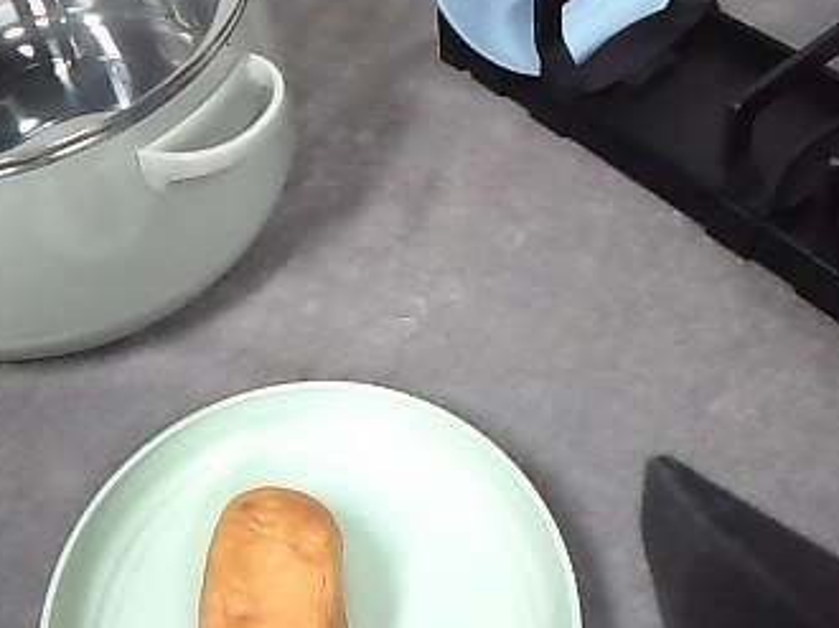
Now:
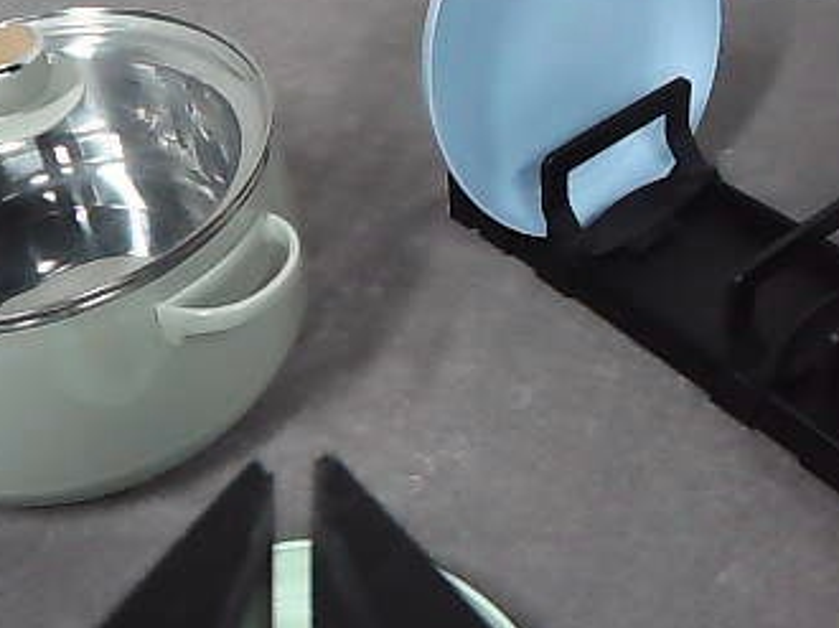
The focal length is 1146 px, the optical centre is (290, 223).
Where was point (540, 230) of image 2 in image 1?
[534, 68]
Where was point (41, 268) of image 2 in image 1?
[24, 126]
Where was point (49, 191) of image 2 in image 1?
[25, 45]
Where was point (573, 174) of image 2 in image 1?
[567, 8]
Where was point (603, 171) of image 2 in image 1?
[599, 4]
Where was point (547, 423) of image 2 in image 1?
[541, 262]
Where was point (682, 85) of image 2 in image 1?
out of view
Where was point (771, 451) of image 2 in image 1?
[767, 281]
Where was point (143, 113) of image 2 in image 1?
out of view
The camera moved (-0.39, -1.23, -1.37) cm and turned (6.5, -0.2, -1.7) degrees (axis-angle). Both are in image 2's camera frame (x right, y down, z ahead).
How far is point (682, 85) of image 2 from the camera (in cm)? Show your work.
In image 1: out of view, so can't triangulate
Depth by eye ≈ 62.1 cm
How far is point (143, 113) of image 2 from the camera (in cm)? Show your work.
In image 1: out of view, so can't triangulate
Depth by eye ≈ 61.4 cm
